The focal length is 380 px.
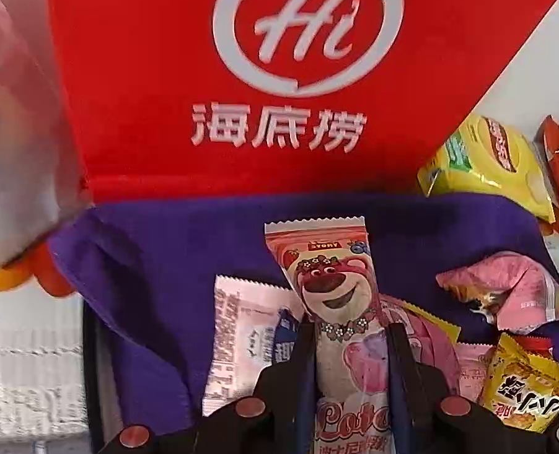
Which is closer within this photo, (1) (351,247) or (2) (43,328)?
(1) (351,247)

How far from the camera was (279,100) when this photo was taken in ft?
0.61

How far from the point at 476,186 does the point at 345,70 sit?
183 mm

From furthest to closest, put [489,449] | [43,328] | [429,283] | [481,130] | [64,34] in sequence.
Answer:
[481,130] > [429,283] > [43,328] > [64,34] > [489,449]

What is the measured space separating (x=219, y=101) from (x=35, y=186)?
12.8 centimetres

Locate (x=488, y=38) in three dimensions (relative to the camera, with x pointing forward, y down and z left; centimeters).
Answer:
(15.6, -9.9, -10.2)

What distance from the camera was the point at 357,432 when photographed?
0.287ft

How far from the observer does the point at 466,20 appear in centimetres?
14.7

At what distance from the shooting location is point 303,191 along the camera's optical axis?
0.25 meters

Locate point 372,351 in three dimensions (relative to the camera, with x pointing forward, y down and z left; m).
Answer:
(0.103, 0.036, -0.026)

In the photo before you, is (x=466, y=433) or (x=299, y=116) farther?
(x=299, y=116)

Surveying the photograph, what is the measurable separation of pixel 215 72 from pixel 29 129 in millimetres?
117

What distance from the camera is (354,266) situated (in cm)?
12.4

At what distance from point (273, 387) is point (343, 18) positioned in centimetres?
14.6

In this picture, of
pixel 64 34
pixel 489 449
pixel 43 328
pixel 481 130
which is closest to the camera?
pixel 489 449

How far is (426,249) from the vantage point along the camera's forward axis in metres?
0.27

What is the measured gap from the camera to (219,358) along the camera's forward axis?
0.20m

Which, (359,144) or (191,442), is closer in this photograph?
(191,442)

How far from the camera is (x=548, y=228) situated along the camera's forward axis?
0.34 m

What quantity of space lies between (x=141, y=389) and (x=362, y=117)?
0.631ft

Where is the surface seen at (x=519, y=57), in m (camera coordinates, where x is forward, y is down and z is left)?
(0.302, -0.178, -0.233)

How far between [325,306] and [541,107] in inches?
17.31

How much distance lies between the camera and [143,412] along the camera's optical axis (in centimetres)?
17.8
